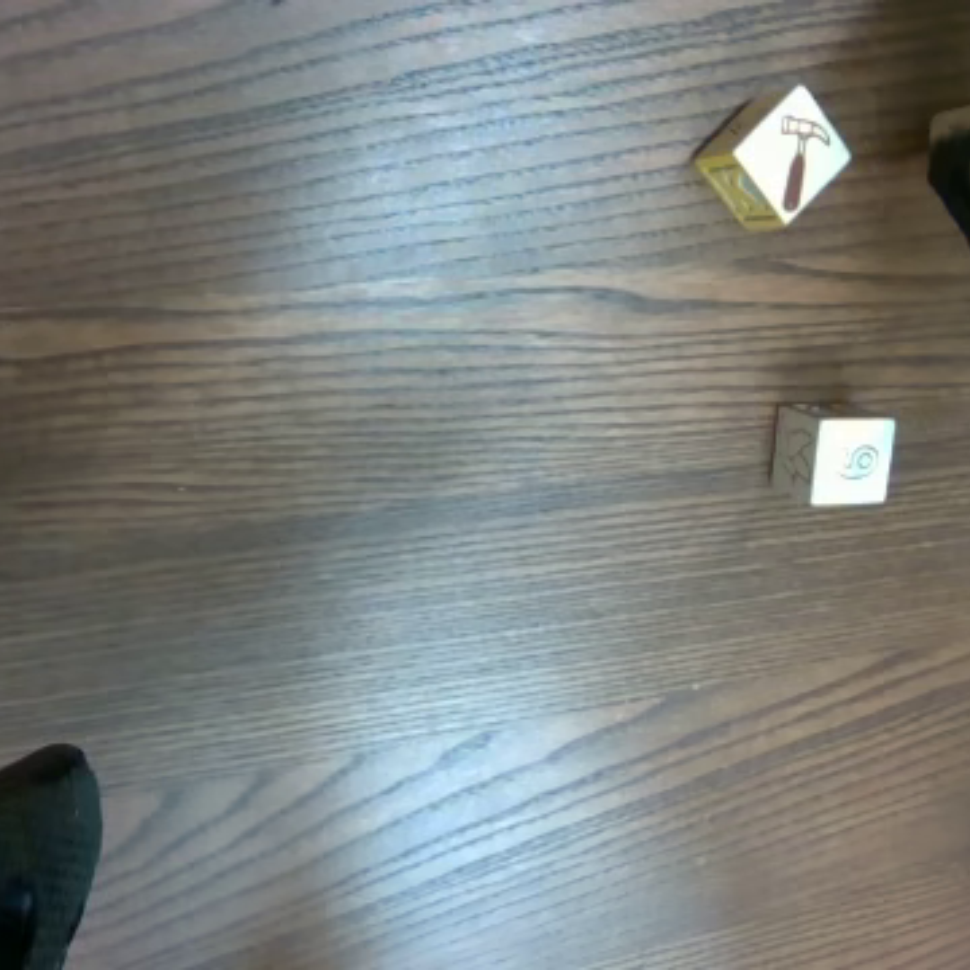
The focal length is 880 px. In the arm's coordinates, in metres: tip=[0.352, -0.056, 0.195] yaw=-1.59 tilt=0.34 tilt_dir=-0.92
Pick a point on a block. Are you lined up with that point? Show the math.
Block: pixel (774, 152)
Spot straight below the gripper: (373, 440)
Error right in the picture ≈ 0.120 m
Error up in the picture ≈ 0.090 m
Picture right, in the arm's axes = (cos(yaw), sin(yaw)) = (cos(-1.59), sin(-1.59)) = (-0.019, -1.000)
Picture up, in the arm's axes = (-sin(yaw), cos(yaw)) = (1.000, -0.019)
Move = error right × picture right + error up × picture up = 0.120 × (-0.019, -1.000) + 0.090 × (1.000, -0.019) = (0.088, -0.122) m
Goal = tip + move = (0.352, -0.056) + (0.088, -0.122) = (0.440, -0.178) m
Length of the move = √(0.088² + (-0.122)²) = 0.150 m
Lined up (within 0.02 m)? 0.150 ≥ 0.02, so no
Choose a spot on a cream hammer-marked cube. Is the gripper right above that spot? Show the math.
Cream hammer-marked cube: pixel (828, 445)
Spot straight below the gripper: (373, 440)
Error right in the picture ≈ 0.149 m
Error up in the picture ≈ -0.002 m
Picture right, in the arm's axes = (cos(yaw), sin(yaw)) = (cos(-1.59), sin(-1.59)) = (-0.019, -1.000)
Picture up, in the arm's axes = (-sin(yaw), cos(yaw)) = (1.000, -0.019)
Move = error right × picture right + error up × picture up = 0.149 × (-0.019, -1.000) + (-0.002) × (1.000, -0.019) = (-0.005, -0.149) m
Goal = tip + move = (0.352, -0.056) + (-0.005, -0.149) = (0.347, -0.205) m
Length of the move = √((-0.005)² + (-0.149)²) = 0.149 m
Lined up (within 0.02 m)? 0.149 ≥ 0.02, so no
